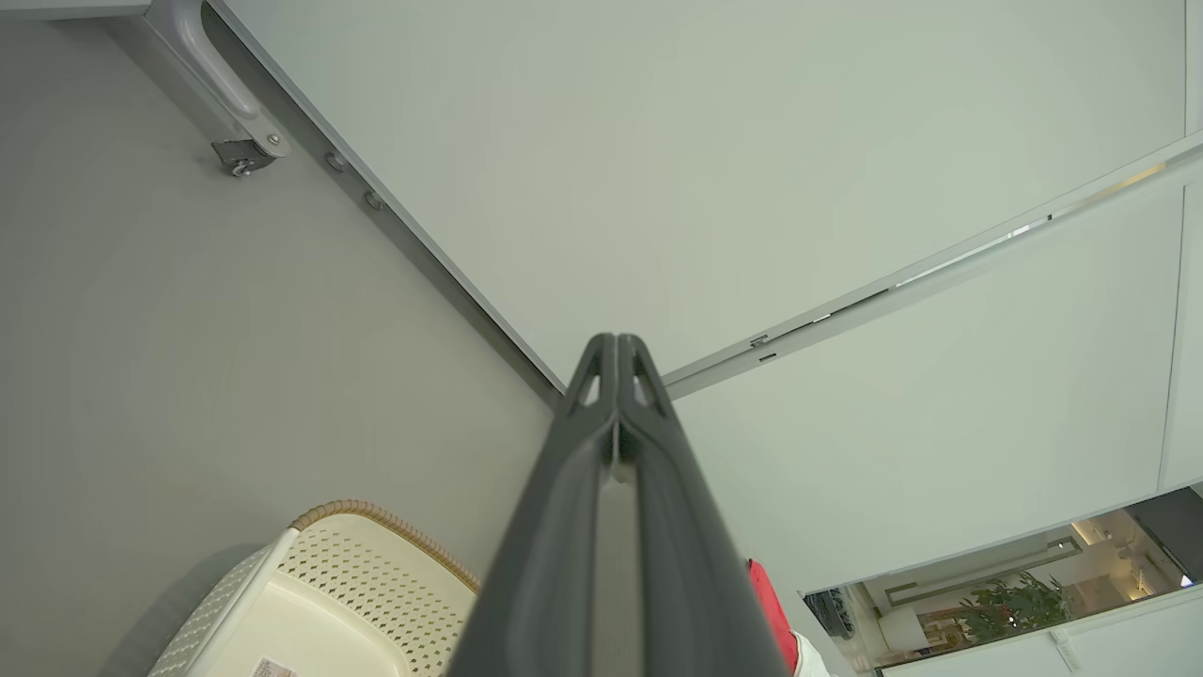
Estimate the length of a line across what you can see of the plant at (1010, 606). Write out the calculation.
Actual size ≈ 76.9 cm
Edge pixels: (964, 620), (1061, 592)
Size in pixels = √((1061 − 964)² + (620 − 592)²) = 101 px
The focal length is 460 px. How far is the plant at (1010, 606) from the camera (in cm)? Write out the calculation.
Depth = focal length × actual size / size in pixels = 460 × 76.9 / 101 = 350.2 cm
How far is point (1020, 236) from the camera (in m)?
0.76
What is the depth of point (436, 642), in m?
0.51
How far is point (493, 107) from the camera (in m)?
0.69
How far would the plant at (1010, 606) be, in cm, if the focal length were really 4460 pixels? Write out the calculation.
Depth = focal length × actual size / size in pixels = 4460 × 76.9 / 101 = 3395.8 cm
